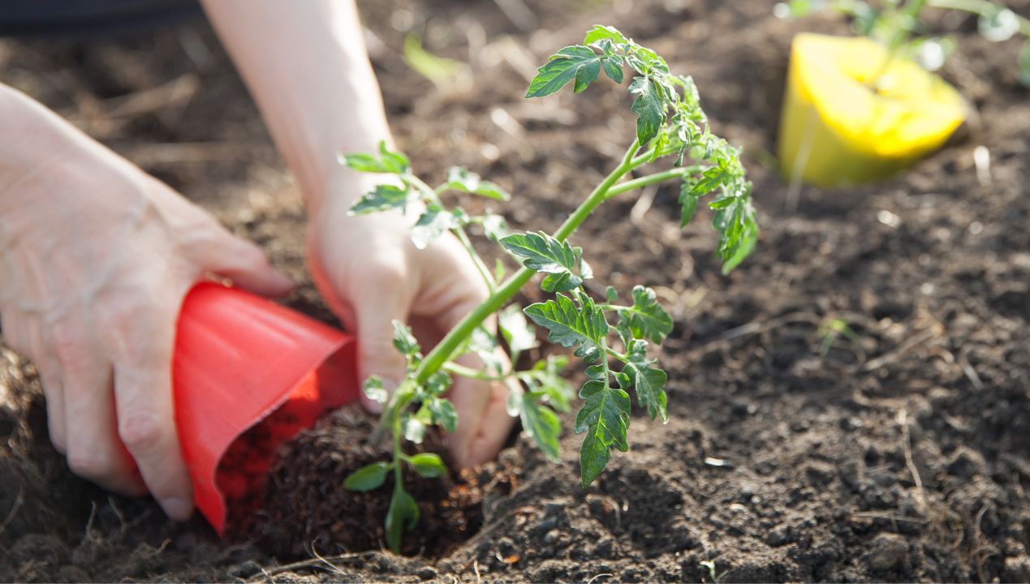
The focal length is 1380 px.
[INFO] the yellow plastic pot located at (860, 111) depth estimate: 683mm
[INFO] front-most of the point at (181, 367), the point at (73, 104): the point at (181, 367)
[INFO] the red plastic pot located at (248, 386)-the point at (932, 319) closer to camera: the red plastic pot located at (248, 386)
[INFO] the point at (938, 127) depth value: 677mm
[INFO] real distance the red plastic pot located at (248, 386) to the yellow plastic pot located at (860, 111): 344mm
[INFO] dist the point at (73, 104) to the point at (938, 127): 485mm
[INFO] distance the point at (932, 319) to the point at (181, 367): 311mm
